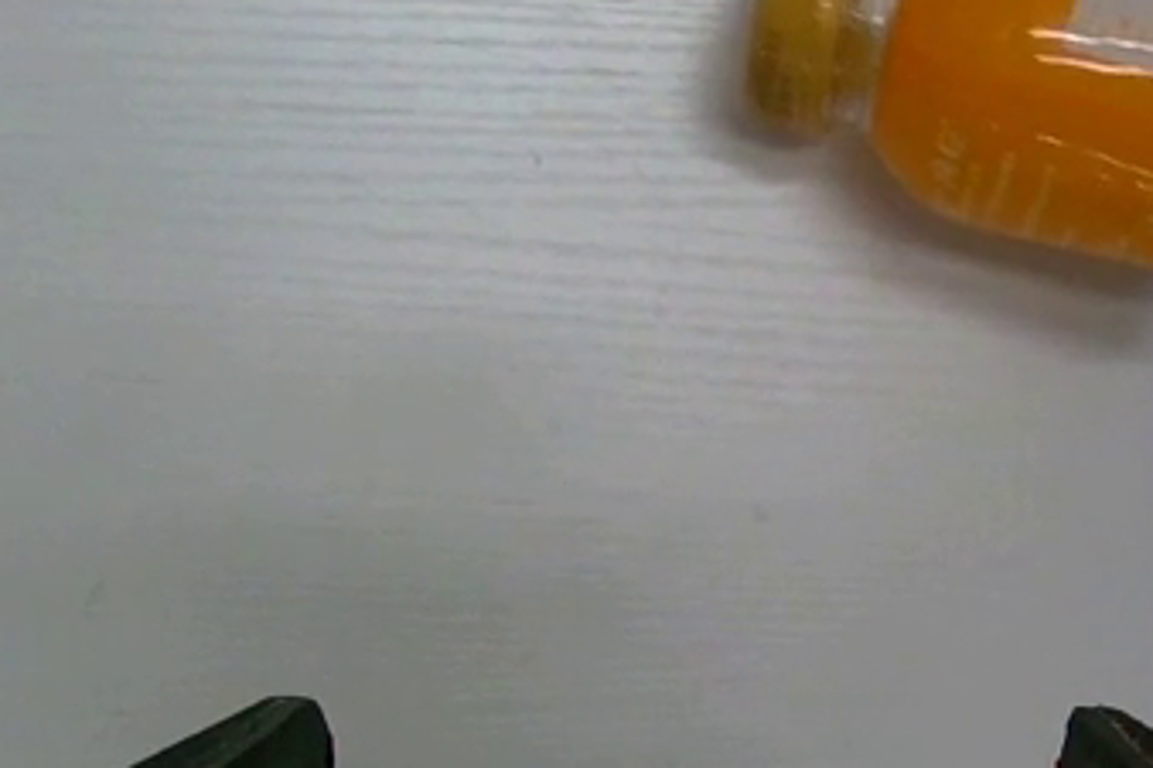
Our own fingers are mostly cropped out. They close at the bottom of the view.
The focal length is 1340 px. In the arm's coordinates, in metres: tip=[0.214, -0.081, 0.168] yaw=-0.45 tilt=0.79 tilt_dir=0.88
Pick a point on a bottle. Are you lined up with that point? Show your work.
Bottle: pixel (1076, 83)
Going straight down, the gripper lands at: (545, 571)
Gap right in the picture ~ 0.095 m
Gap up in the picture ~ 0.098 m
Picture right, in the arm's axes = (cos(yaw), sin(yaw)) = (cos(-0.45), sin(-0.45)) = (0.900, -0.435)
Picture up, in the arm's axes = (-sin(yaw), cos(yaw)) = (0.435, 0.900)
Move = gap right * picture right + gap up * picture up = 0.095 * (0.900, -0.435) + 0.098 * (0.435, 0.900) = (0.128, 0.047) m
New position = tip + move = (0.214, -0.081) + (0.128, 0.047) = (0.342, -0.034) m
Distance to move = sqrt(0.128**2 + 0.047**2) = 0.136 m
Lined up (within 0.02 m)? 0.136 >= 0.02, so no
